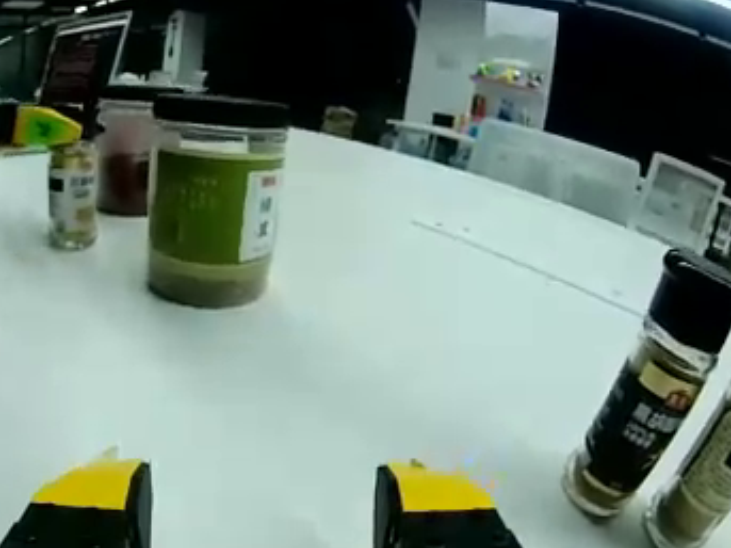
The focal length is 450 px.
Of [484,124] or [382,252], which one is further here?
[484,124]

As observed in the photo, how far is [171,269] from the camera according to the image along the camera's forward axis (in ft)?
0.799

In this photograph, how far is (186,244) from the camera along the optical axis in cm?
23.7

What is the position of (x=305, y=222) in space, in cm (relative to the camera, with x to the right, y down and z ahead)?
(-6.0, -5.2, 45.0)

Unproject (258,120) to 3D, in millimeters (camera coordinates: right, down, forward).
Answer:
(-54, -82, 224)

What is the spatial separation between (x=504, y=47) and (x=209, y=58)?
333.8 centimetres

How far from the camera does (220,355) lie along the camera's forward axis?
0.708ft

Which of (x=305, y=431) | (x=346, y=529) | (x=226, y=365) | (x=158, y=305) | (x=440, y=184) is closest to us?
(x=346, y=529)

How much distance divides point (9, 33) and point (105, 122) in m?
5.918

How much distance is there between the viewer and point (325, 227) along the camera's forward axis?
444 mm

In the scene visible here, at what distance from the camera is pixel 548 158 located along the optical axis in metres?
1.071

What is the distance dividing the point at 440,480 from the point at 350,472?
7.5cm

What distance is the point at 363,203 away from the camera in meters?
0.568

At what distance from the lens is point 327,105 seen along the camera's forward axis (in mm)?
5180

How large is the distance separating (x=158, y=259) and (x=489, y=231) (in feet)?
1.396

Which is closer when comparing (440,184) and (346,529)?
(346,529)

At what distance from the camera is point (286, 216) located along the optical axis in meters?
0.457

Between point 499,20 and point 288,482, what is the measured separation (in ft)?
14.617

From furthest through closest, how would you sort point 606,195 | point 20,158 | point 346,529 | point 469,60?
point 469,60 > point 606,195 > point 20,158 > point 346,529

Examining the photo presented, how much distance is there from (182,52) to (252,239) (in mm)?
5504

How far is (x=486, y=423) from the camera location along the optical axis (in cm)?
21.0

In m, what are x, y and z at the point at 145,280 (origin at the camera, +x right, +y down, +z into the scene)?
(-0.141, 0.005, 0.267)

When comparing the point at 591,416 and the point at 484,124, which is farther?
the point at 484,124
